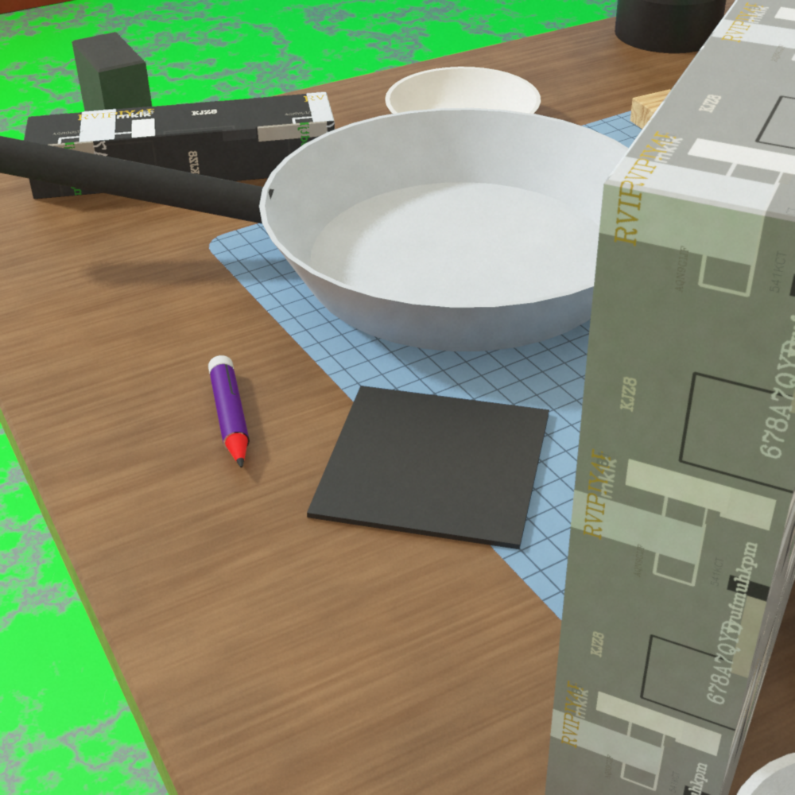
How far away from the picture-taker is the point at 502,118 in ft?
2.661

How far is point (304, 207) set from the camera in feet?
2.501

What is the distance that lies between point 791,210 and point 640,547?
0.104 m

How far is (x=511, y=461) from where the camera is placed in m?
0.595

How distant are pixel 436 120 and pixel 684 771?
0.543 m

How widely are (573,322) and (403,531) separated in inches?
7.13

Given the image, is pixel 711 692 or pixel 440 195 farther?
pixel 440 195

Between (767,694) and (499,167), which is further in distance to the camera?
(499,167)

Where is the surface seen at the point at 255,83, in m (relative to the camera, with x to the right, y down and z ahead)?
(-0.354, -0.782, 3.054)

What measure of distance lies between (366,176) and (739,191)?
563 mm

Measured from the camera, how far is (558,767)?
1.270 ft

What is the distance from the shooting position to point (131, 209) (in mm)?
807

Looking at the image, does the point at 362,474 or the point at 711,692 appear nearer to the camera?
the point at 711,692

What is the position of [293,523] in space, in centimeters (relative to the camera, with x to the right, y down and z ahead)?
(-4.8, 5.8, 56.8)

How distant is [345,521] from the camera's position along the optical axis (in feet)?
1.860

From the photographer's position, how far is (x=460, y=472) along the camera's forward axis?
589mm

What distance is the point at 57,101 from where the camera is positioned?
2991mm

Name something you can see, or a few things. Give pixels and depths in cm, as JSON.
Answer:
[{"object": "box", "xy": [189, 136], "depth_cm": 81.0}, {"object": "pan", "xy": [407, 219], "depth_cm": 78.2}]
